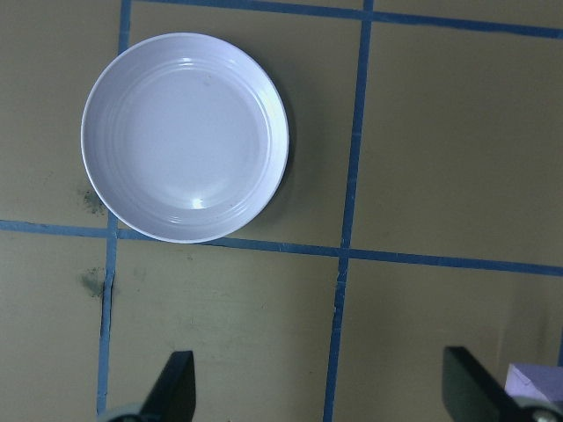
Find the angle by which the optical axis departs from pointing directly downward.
4 degrees
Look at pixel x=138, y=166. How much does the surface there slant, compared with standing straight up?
83 degrees
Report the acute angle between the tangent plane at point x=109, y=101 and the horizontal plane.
34 degrees
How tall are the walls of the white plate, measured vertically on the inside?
2.1 cm
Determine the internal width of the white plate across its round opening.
18.7 cm
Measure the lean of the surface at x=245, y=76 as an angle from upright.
54 degrees
